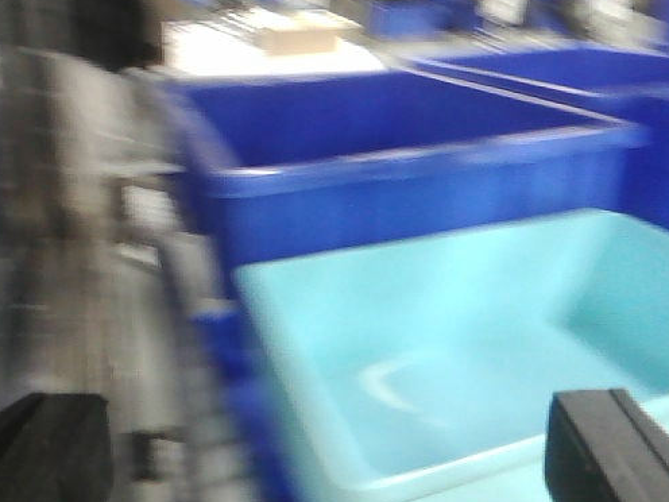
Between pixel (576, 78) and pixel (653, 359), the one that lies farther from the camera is pixel (576, 78).
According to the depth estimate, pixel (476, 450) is 17.4 in from the camera.
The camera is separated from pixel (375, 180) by 20.1 in.
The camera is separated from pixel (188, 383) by 22.0 in.
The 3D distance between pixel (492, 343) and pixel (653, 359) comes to 4.8 in.
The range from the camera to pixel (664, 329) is 20.3 in.
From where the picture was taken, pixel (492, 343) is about 22.4 in away.
